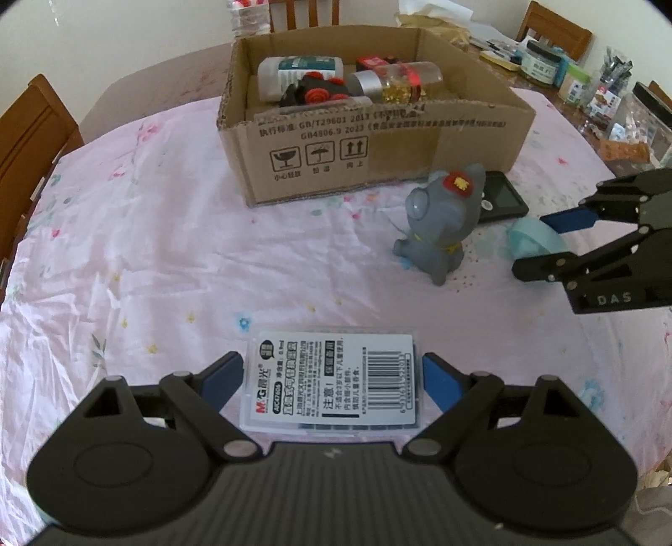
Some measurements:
<question>Would a coin placed midway between the white barcode label at [330, 384] and the red cap at [458, 183] be on the right of the red cap at [458, 183] in the photo?
Options: yes | no</question>
<answer>no</answer>
<question>If the white barcode label at [330, 384] and the red cap at [458, 183] swapped places, on which side of the white barcode label at [330, 384] would the red cap at [458, 183] then be in the image, right or left?
Options: left | right</question>
<answer>left</answer>
<question>Which way does the pink floral cloth at [147, 252] travel if it's shoved inward, toward the photo's middle, right or left?
Options: left | right</question>
<answer>right</answer>
<question>If paint floods the photo upward from the bottom, does the red cap at [458, 183] stay clear of it longer than the white barcode label at [330, 384]?
Options: yes | no</question>
<answer>yes</answer>
